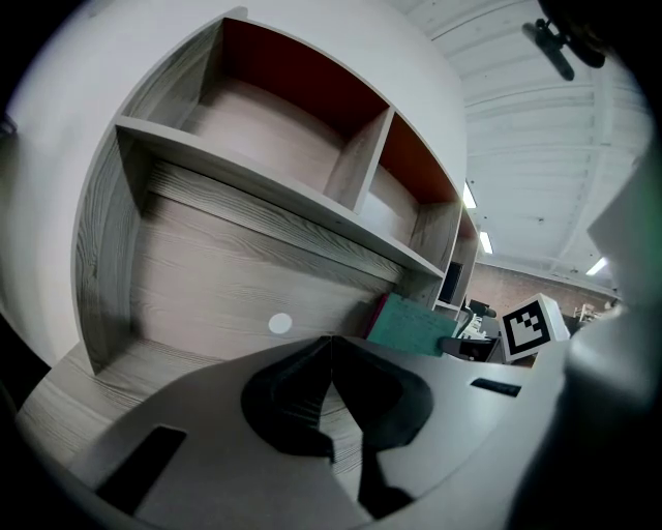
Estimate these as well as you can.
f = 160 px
**Question:** Based on this photo, what's the distance between the spot at x=417, y=293 and the spot at x=351, y=288, in centimeters?
**Answer:** 18.2

**Question:** Of the spot at x=334, y=240 and the spot at x=349, y=278, which sits deeper in the scene?
**Answer:** spot at x=349, y=278

**Question:** If I'm looking through this camera, how far away is the spot at x=356, y=142, in centimeters?
**Answer:** 24.1

**Question:** Hey, which is nearer the camera, the spot at x=417, y=293 or the spot at x=312, y=174?
**Answer:** spot at x=312, y=174

**Question:** Distance of the spot at x=330, y=187 from the lens, in centimeters?
**Answer:** 27.1

**Question:** Say the depth of the spot at x=351, y=288. Measure in centimeters.
**Answer:** 37.1

